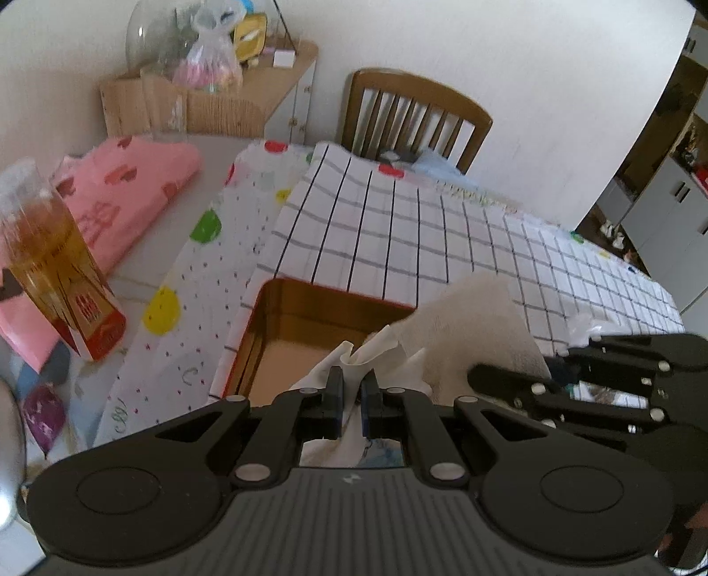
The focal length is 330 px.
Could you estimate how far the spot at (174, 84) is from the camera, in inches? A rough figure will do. The spot at (174, 84) sits about 16 in away.
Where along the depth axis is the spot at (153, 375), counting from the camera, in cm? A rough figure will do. Maybe 25 cm.
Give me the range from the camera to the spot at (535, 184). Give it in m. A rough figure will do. The spot at (535, 184) sits about 1.15 m away.
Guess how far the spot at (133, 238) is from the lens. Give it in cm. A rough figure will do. Maybe 32 cm.
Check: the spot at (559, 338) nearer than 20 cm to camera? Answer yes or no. no
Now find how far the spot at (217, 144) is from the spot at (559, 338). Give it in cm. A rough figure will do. Around 58 cm.
